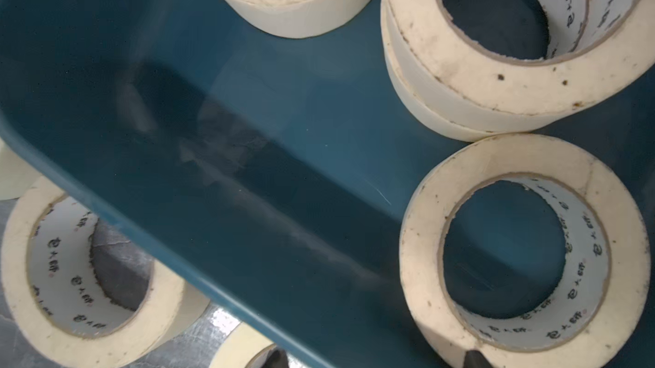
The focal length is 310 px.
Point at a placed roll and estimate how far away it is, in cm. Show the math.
Pixel: (545, 347)
Endpoints: (400, 262), (649, 262)
Size in pixels = 649 - 400 = 249 px
Actual size ≈ 11.9 cm
Distance from the camera = focal length · actual size / size in pixels = 310 · 11.9 / 249 = 14.8 cm
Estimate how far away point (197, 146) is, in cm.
20.8
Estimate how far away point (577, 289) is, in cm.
16.9
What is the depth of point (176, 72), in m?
0.209
